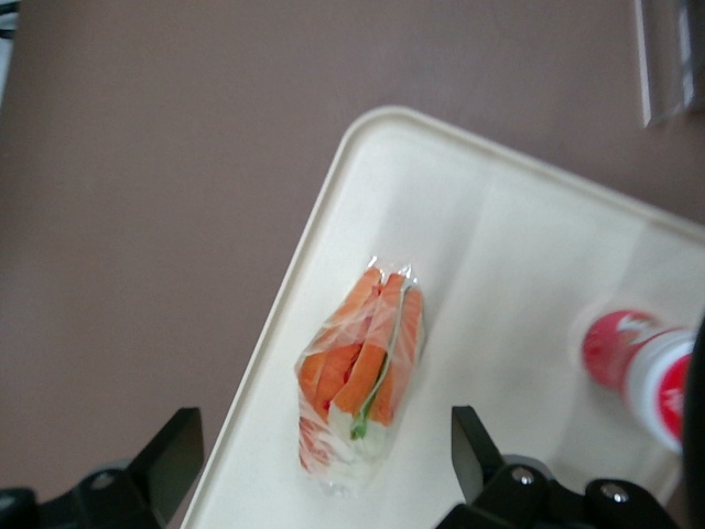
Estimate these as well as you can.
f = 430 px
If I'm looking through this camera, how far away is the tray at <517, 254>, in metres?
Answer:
0.263
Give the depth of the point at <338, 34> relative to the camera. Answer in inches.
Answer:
10.8
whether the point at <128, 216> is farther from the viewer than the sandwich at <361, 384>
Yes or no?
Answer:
yes
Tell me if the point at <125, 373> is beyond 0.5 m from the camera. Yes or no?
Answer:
no
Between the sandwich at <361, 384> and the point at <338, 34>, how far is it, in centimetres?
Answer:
22.2
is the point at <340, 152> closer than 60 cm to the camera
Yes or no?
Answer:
yes
